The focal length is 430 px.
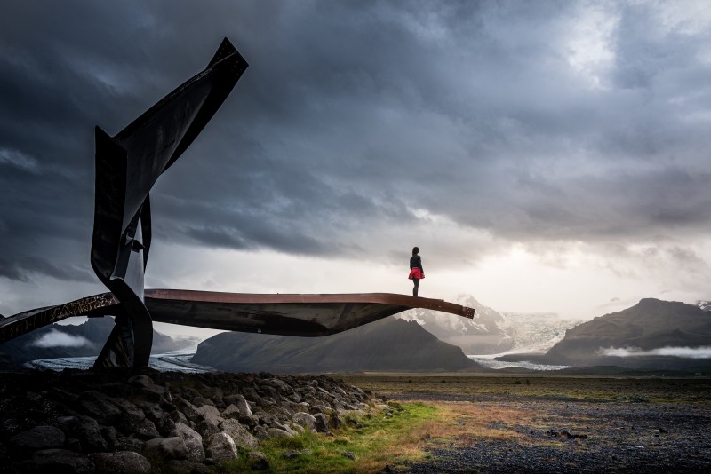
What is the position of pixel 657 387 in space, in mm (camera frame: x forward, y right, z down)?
(68688, 47764, 23847)

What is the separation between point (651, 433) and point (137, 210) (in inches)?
776

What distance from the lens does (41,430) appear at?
8.17 meters

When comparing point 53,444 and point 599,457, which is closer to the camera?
point 53,444

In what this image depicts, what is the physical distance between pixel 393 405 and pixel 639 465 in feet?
55.0

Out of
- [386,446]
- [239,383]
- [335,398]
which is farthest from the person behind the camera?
[335,398]

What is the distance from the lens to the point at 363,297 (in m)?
17.4

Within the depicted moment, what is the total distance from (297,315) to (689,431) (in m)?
16.6

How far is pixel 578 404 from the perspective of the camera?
109 feet

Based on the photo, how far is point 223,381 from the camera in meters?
16.3

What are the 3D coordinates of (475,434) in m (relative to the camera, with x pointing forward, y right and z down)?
(16.03, 4.42, 7.31)

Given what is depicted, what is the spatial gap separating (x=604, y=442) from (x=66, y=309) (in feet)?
55.8

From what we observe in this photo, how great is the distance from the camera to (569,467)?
10656 millimetres

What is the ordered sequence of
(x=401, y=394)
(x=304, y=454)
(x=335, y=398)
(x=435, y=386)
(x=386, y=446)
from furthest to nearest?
1. (x=435, y=386)
2. (x=401, y=394)
3. (x=335, y=398)
4. (x=386, y=446)
5. (x=304, y=454)

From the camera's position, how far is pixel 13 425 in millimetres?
8375

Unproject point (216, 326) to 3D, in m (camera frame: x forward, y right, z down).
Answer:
(20.45, -6.56, 4.21)

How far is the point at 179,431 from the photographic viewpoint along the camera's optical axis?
10.2 m

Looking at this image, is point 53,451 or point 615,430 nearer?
point 53,451

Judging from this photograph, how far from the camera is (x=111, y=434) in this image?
361 inches

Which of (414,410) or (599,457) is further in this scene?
(414,410)

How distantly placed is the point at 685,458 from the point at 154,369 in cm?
1633

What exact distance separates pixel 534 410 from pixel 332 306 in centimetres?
1702

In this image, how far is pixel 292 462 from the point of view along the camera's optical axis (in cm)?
1043
